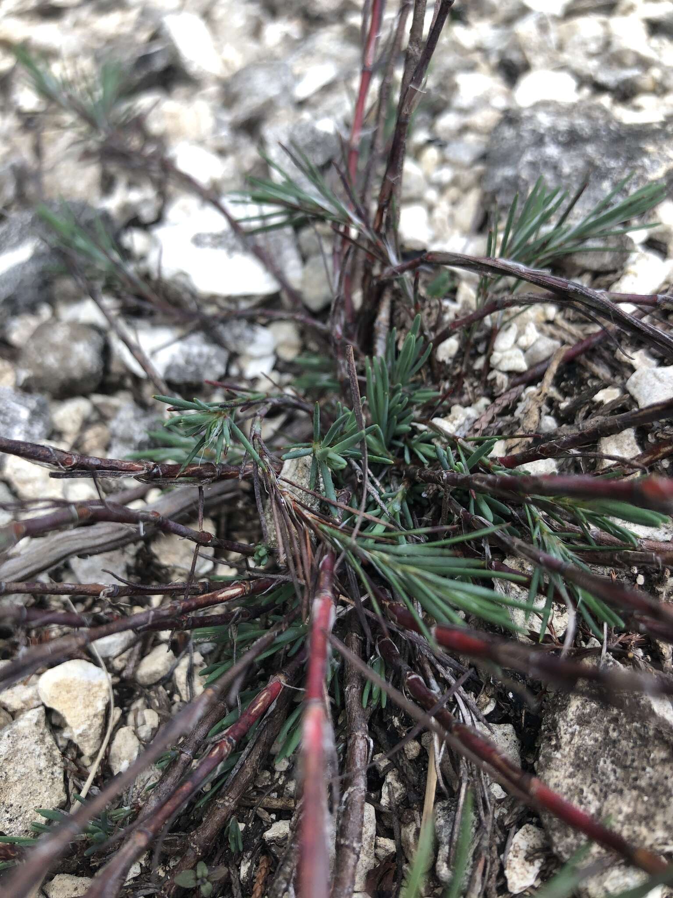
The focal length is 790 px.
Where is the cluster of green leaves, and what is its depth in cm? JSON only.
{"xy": [430, 575], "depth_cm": 12.3}
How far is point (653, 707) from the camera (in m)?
0.13
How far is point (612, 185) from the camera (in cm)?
20.3
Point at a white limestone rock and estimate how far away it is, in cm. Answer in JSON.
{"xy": [78, 700], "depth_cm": 15.9}
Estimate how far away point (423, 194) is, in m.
0.22
